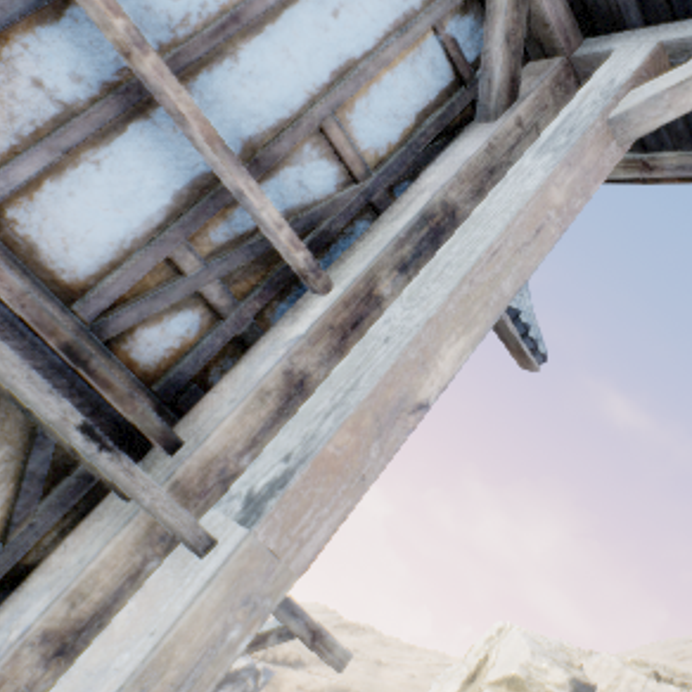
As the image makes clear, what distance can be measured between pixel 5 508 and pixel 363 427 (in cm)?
132

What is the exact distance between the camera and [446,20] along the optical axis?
380 cm

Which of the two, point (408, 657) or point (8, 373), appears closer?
point (8, 373)

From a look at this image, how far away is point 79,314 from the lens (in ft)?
9.92

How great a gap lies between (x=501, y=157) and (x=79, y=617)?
8.35 ft

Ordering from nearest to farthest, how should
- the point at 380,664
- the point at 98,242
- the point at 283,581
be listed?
1. the point at 283,581
2. the point at 98,242
3. the point at 380,664

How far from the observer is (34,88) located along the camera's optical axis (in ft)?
9.30

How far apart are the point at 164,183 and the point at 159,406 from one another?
34.6 inches

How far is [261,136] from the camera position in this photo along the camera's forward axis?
10.9ft

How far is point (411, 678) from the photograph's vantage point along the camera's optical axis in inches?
2986

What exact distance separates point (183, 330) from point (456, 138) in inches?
64.5

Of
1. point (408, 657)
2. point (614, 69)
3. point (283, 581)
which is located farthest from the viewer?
point (408, 657)

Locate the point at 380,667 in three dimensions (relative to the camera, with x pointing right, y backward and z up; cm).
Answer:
(411, -7710, -2938)

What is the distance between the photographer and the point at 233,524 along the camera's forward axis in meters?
2.54

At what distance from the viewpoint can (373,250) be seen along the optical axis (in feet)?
11.1

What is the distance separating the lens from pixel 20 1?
272 cm

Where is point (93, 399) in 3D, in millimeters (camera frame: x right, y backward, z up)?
(-895, -3095, -165)

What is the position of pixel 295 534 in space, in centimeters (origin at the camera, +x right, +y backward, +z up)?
(-13, -255, -56)

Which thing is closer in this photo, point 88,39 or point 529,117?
point 88,39

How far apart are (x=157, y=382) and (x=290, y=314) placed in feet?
1.90

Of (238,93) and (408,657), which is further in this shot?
(408,657)

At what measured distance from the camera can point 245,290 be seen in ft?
11.2

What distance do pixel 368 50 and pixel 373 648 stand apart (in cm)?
8849
